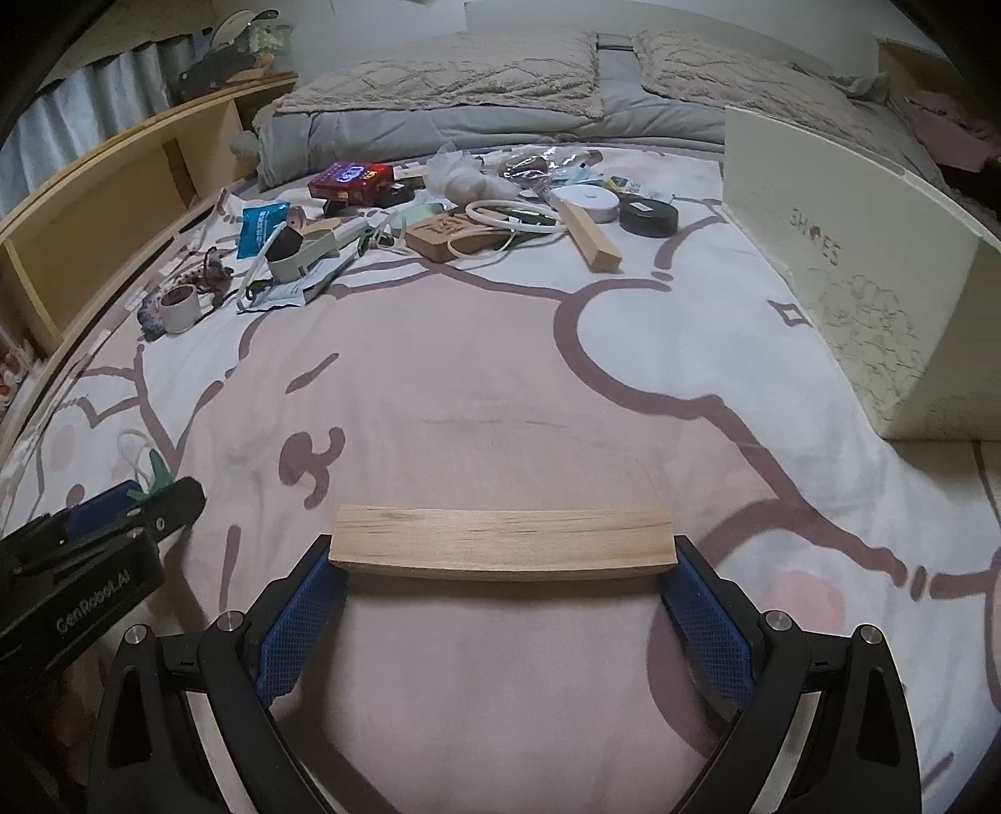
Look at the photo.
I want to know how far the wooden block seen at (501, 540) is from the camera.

Approximately 0.101 m

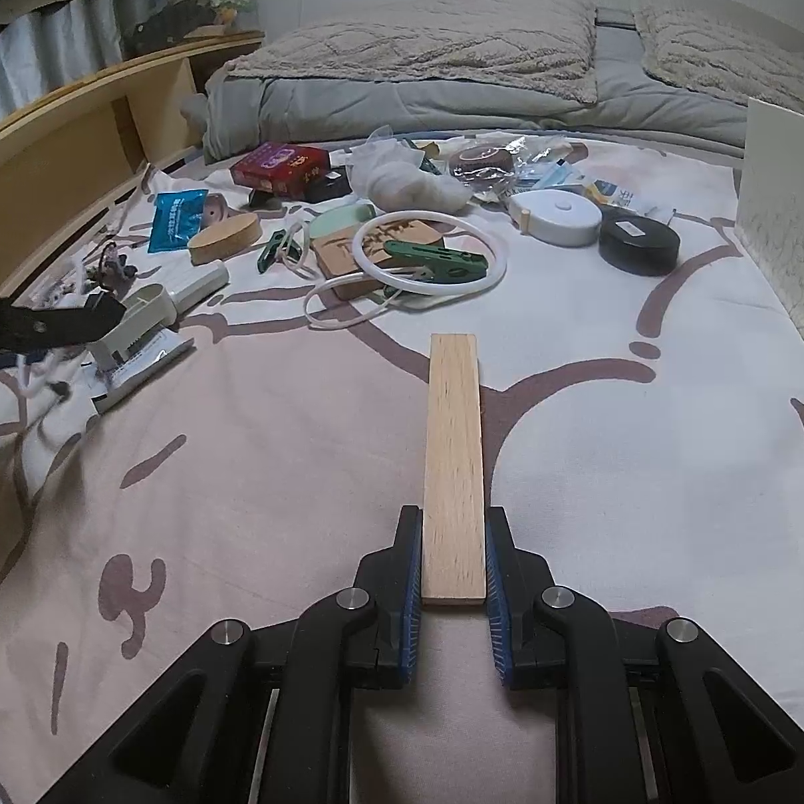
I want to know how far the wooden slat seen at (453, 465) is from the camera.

Approximately 0.118 m

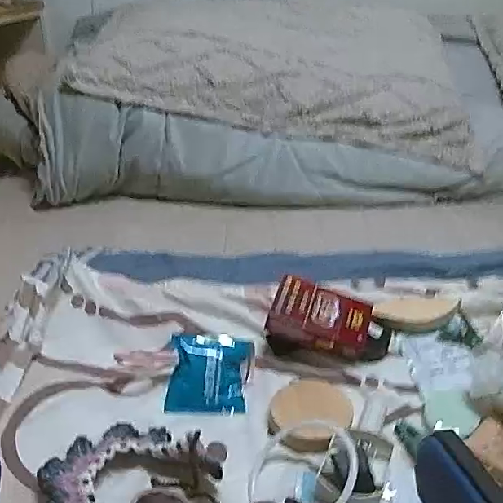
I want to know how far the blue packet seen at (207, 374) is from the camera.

Approximately 0.396 m

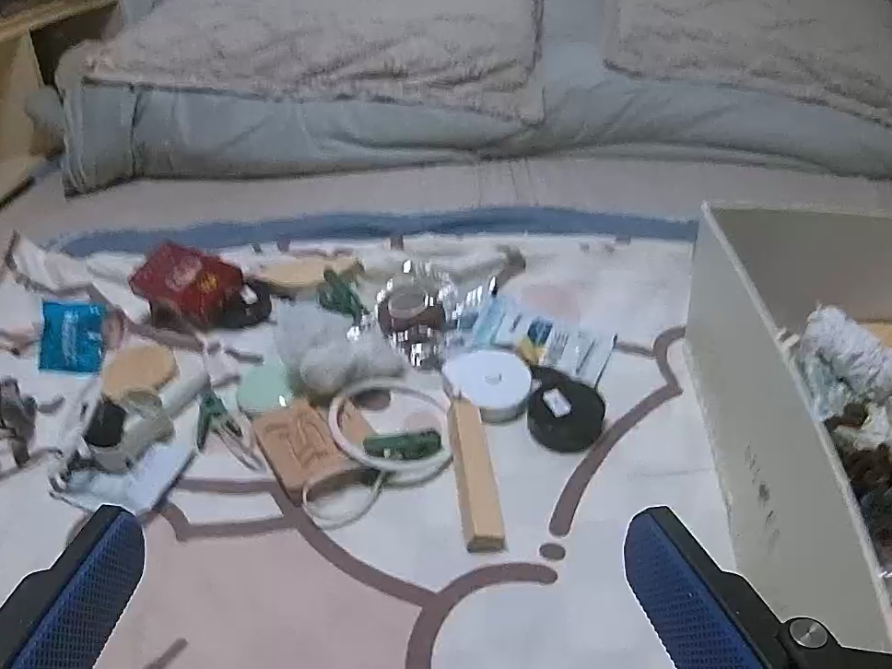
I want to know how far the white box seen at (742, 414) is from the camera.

Approximately 0.259 m

